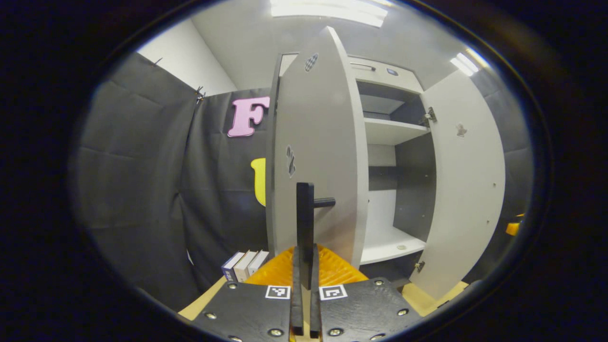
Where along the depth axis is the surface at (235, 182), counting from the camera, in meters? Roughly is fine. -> 0.64
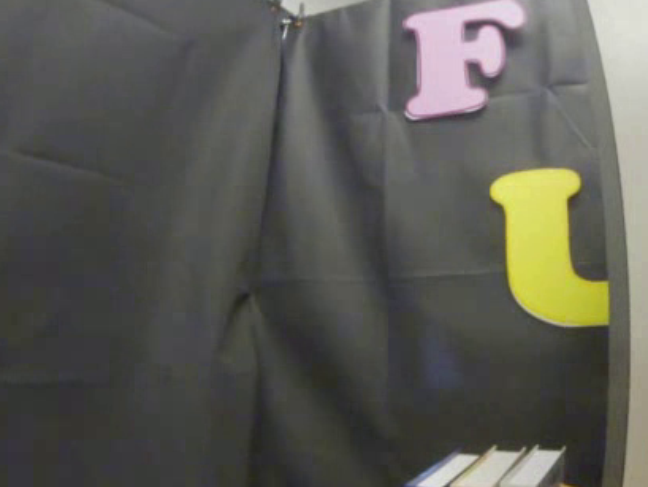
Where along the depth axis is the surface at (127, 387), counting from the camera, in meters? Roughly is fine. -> 0.83
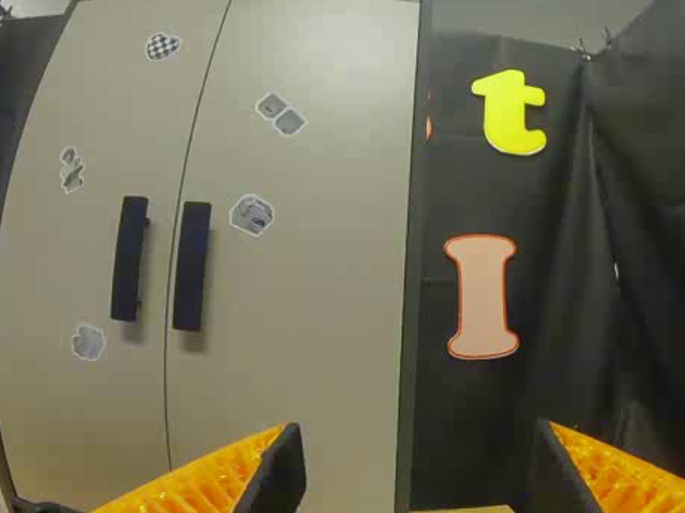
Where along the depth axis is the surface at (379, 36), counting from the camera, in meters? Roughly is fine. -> 0.52
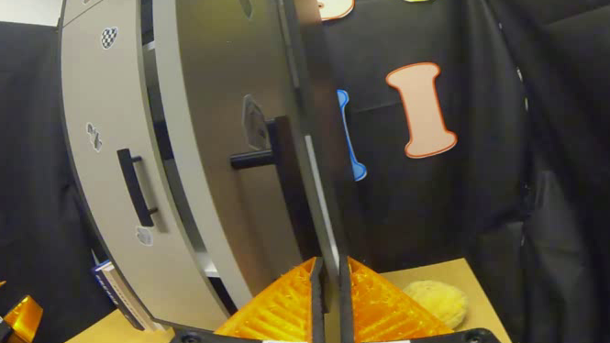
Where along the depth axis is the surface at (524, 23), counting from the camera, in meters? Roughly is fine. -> 0.47
